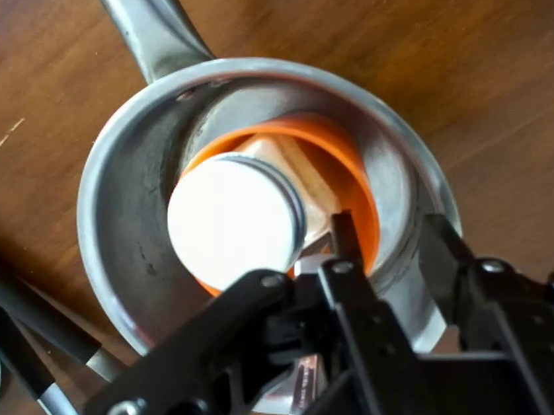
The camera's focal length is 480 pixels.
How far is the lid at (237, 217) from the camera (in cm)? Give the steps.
Physical span ≈ 4.5 cm
Edge pixels: (170, 237), (299, 200)
Apparent span = √((299 − 170)² + (237 − 200)²) = 134 px
Distance from the camera = focal length × physical span ÷ apparent span = 480 × 4.5 ÷ 134 = 16.1 cm
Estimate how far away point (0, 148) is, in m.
0.287
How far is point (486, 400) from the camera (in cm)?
8.5
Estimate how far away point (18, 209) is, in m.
0.301
